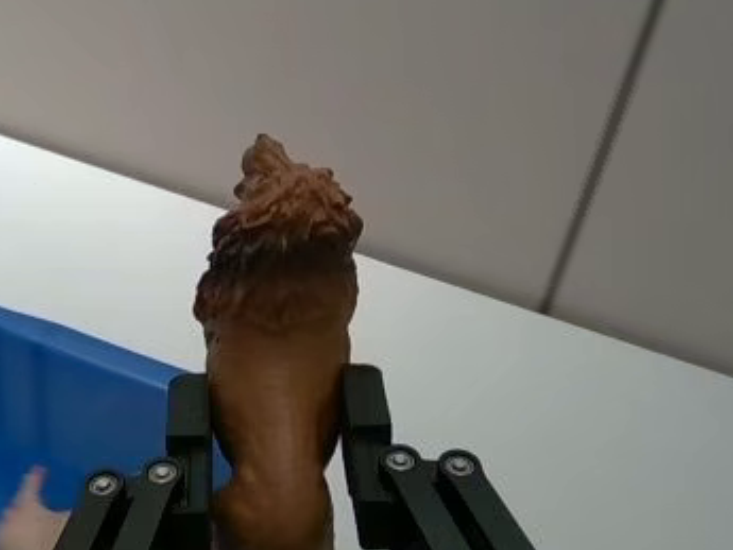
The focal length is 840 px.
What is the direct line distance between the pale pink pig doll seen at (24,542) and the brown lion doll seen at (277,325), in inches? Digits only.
7.9
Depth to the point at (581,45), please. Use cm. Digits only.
46.4
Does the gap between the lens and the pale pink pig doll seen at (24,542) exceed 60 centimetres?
no
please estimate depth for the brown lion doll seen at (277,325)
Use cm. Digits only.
16.5
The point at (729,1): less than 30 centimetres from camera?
no
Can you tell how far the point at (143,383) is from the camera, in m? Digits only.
0.339
